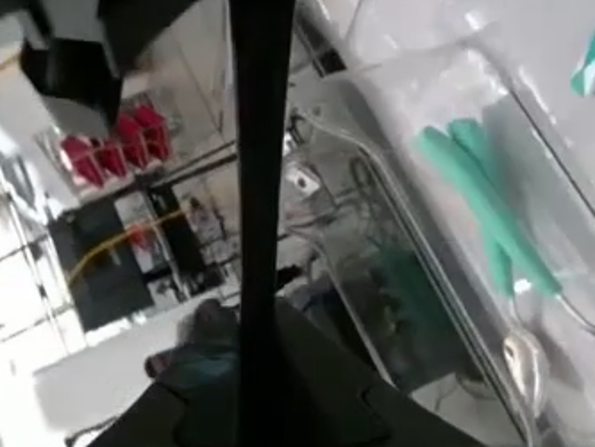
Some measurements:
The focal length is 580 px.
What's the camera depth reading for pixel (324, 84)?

Around 478 millimeters.

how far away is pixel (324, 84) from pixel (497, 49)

Around 189 millimeters.

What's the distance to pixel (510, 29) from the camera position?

Around 293 millimeters.

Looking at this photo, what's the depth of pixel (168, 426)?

Around 58 millimeters.

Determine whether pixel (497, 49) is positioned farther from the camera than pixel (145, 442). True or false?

True.

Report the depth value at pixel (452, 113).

Around 367 millimeters.

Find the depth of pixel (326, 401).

Around 68 millimeters.

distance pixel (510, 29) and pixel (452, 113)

Around 79 millimeters.

